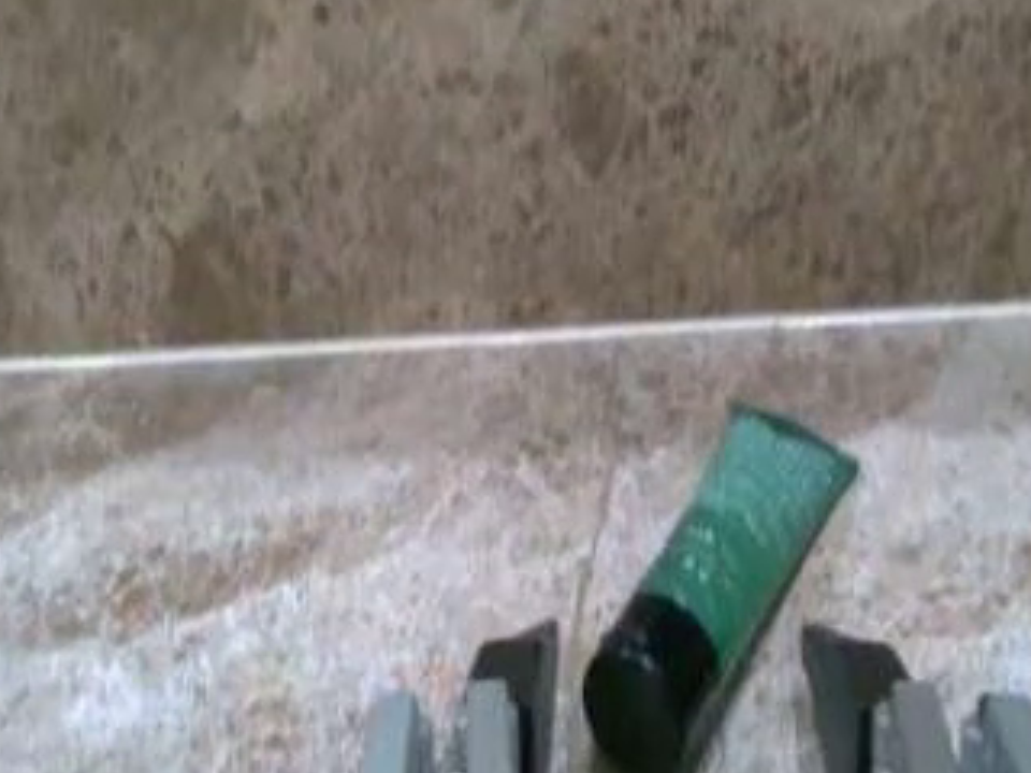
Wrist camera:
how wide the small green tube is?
29 millimetres

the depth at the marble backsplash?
300 millimetres

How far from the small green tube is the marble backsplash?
122 millimetres

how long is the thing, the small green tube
91 millimetres

